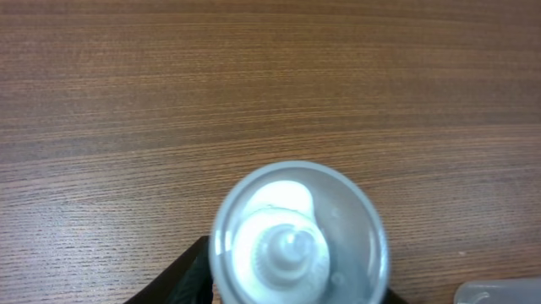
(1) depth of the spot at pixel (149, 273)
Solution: 0.167 m.
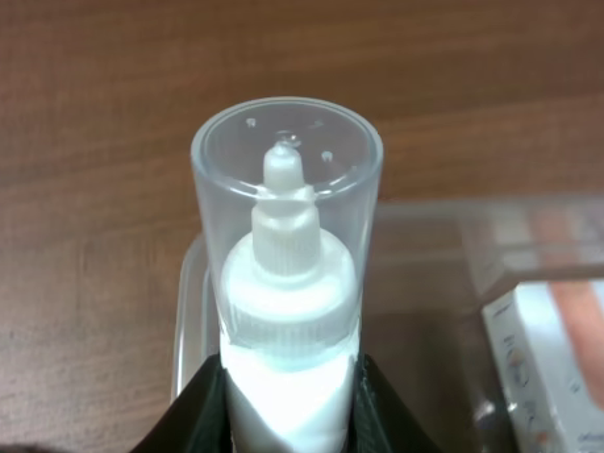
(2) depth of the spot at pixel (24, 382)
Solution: 0.196 m.
